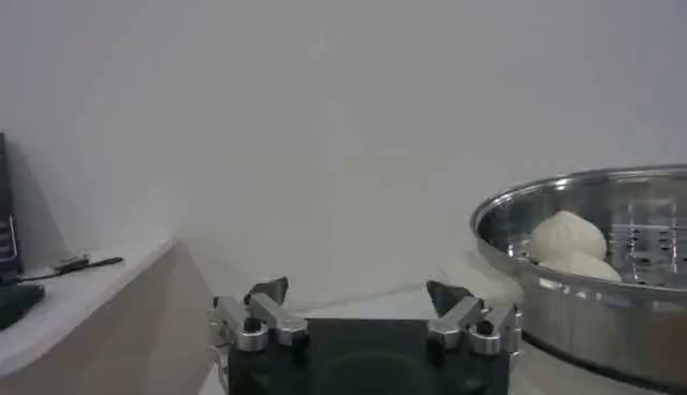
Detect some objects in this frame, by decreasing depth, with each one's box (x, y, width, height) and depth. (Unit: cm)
- black cable: [0, 257, 123, 29]; 57.1 cm
- white steamed bun: [531, 210, 75, 52]; 38.3 cm
- white steamed bun: [540, 251, 82, 30]; 30.6 cm
- metal steamer pot: [470, 165, 217, 227]; 22.1 cm

